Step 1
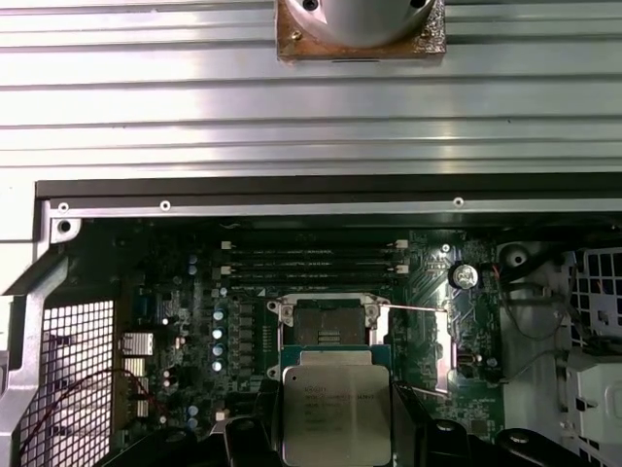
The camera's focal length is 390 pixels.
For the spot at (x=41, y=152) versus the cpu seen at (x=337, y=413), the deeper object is the spot at (x=41, y=152).
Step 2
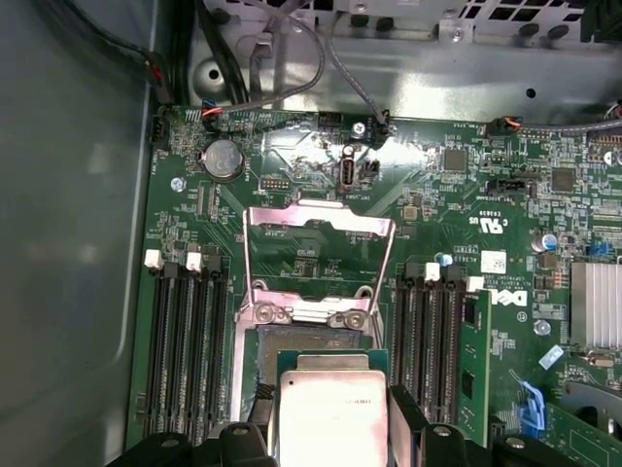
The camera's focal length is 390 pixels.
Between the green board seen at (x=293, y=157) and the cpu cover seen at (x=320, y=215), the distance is 64 mm.
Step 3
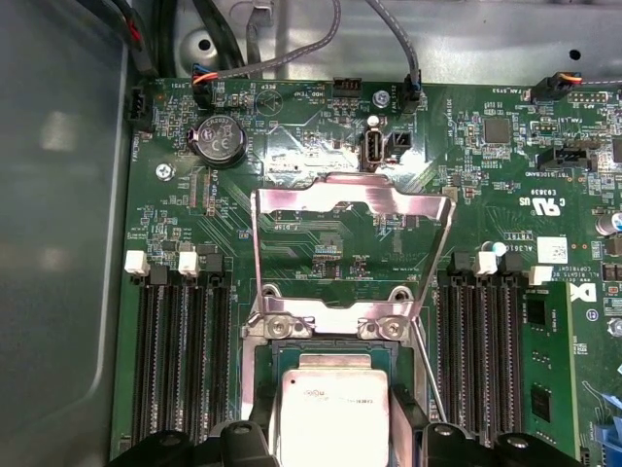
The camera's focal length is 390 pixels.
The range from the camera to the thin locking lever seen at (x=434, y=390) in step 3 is 156 mm.
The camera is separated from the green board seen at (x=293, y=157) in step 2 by 206 mm.
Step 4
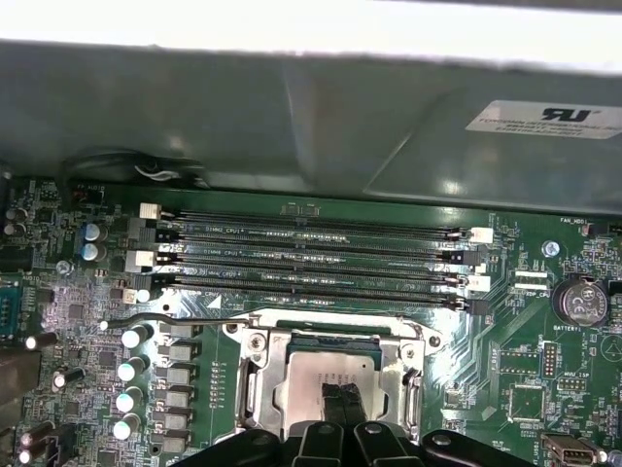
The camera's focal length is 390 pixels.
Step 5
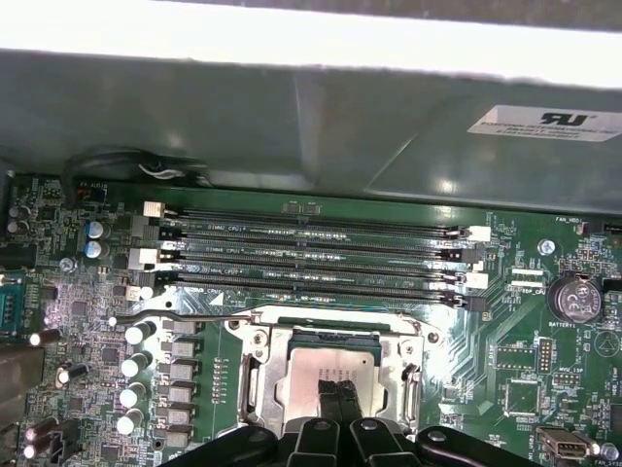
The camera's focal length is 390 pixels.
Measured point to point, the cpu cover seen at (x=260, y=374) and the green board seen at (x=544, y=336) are 136 mm apart.
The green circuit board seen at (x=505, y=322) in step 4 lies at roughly 178 mm from the camera.
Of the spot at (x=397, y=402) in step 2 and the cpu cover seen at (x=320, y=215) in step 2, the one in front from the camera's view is the spot at (x=397, y=402) in step 2.
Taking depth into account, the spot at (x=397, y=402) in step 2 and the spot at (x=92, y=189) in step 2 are 146 mm apart.
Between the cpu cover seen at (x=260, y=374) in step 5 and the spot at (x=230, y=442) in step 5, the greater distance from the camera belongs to the cpu cover seen at (x=260, y=374) in step 5.
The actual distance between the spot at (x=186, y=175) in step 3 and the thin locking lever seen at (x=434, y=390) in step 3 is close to 138 mm.
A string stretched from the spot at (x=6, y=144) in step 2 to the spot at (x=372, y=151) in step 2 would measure 156 mm.
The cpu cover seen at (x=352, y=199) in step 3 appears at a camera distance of 160 mm.
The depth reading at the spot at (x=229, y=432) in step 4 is 175 mm.
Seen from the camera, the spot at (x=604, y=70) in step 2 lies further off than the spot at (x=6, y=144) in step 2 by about 108 mm.
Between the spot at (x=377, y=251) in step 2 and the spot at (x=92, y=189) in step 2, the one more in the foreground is the spot at (x=92, y=189) in step 2.
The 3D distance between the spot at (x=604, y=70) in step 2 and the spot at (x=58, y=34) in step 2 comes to 276 mm.
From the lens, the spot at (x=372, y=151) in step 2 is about 206 mm away.
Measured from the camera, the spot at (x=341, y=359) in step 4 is 170 mm away.
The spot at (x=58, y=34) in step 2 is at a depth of 133 mm.
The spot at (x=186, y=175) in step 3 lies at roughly 167 mm from the camera.
